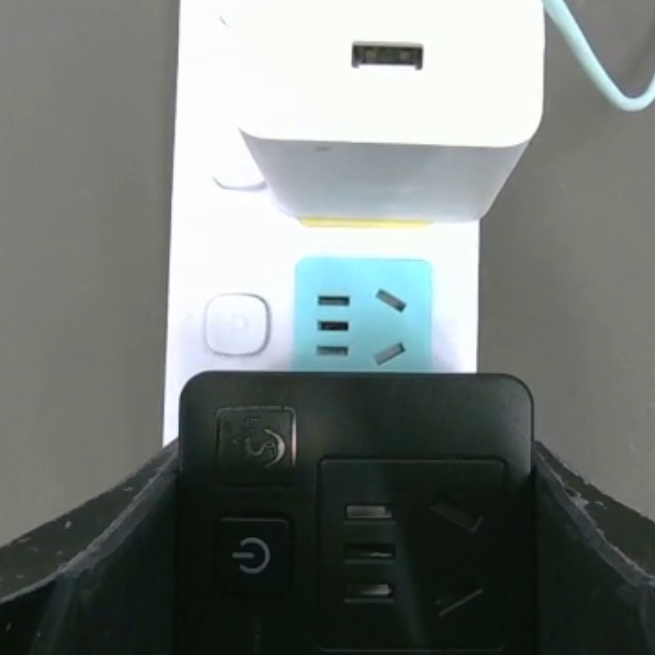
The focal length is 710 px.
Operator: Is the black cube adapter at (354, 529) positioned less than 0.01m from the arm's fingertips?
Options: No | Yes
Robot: No
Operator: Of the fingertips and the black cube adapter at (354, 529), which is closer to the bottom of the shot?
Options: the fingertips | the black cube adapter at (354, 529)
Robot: the black cube adapter at (354, 529)
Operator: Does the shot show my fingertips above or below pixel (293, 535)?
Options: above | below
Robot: above
